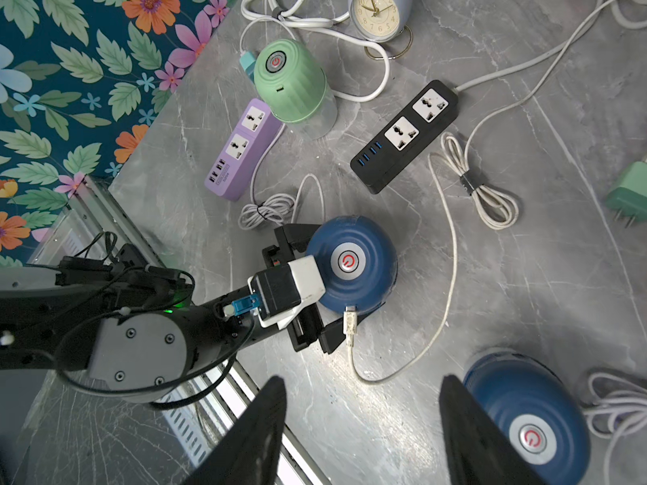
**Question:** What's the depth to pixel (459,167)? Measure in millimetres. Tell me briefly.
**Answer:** Pixel (459,167) lies at roughly 325 millimeters from the camera.

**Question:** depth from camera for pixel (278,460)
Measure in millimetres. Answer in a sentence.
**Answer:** The estimated depth of pixel (278,460) from the camera is 95 millimeters.

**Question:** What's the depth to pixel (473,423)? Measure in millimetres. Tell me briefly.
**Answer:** From the lens, pixel (473,423) is about 69 millimeters away.

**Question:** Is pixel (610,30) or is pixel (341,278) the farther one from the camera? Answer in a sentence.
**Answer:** Of pixel (610,30) and pixel (341,278), the one with the larger depth is pixel (610,30).

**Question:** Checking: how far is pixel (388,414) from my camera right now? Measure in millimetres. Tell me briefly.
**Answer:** The camera depth at pixel (388,414) is 325 millimeters.

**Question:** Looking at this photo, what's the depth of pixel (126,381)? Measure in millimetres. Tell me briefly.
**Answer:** The camera sees pixel (126,381) at a depth of 215 millimeters.

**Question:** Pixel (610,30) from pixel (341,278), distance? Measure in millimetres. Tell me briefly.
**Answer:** Pixel (610,30) and pixel (341,278) sit about 438 millimeters from each other.

